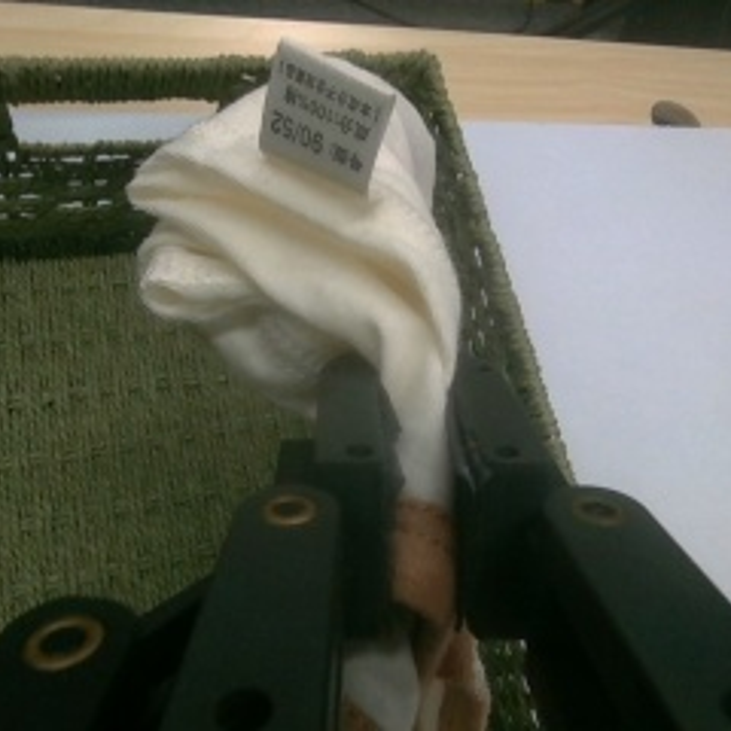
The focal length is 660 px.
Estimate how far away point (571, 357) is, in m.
0.387
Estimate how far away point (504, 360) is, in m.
0.242
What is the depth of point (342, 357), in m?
0.104
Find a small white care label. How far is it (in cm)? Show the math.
Position in the image: (330, 111)
Endpoints: (269, 93), (382, 139)
Apparent span = √((382 − 269)² + (139 − 93)²) = 122 px
Actual span ≈ 1.8 cm
Distance from the camera = focal length × actual span / apparent span = 660 × 1.8 / 122 = 9.7 cm
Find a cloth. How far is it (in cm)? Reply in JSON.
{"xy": [300, 266], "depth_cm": 9.9}
